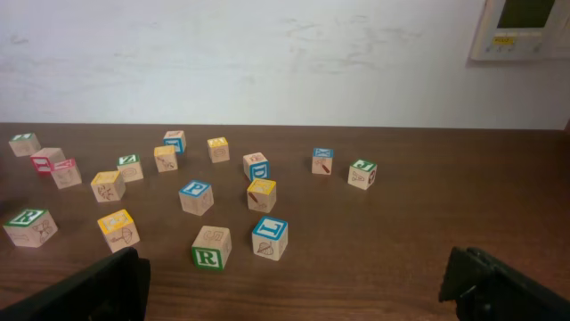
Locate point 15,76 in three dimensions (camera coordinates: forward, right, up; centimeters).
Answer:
(59.7, -55.6, 17.4)

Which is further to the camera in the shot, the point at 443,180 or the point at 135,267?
the point at 443,180

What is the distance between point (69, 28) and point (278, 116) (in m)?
0.434

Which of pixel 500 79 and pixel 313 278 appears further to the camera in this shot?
pixel 500 79

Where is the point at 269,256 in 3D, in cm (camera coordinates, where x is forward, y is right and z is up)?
(30.9, -1.4, -10.3)

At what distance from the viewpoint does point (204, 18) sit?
1.740 ft

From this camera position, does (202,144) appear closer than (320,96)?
Yes

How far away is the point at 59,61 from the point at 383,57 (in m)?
0.646

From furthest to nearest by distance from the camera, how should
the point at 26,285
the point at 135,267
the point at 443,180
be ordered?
the point at 443,180, the point at 26,285, the point at 135,267

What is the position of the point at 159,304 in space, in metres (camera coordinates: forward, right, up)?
(0.265, -0.113, -0.134)

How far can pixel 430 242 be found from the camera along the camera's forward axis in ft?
1.086

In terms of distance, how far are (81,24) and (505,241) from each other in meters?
0.761

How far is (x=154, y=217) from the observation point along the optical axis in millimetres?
372

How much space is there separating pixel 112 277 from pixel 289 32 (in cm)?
53.6

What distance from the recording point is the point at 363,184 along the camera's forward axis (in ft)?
1.380

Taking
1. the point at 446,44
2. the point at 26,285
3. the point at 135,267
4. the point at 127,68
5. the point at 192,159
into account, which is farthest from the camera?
the point at 127,68

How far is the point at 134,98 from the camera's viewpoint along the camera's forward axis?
61.3 cm

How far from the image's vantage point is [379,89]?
1.923 feet

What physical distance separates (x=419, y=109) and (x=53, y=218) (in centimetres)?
65.3

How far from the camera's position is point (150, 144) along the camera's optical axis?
556mm

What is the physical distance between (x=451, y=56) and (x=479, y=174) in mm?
238

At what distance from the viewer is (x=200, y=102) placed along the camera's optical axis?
612 mm

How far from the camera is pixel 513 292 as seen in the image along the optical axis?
65 mm
